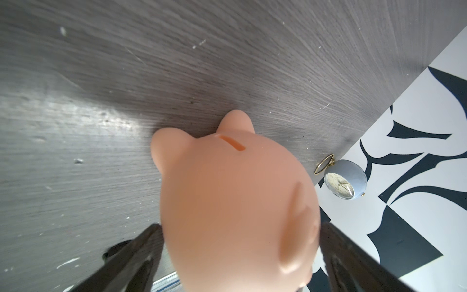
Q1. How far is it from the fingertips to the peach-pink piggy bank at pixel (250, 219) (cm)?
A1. About 2.6 centimeters.

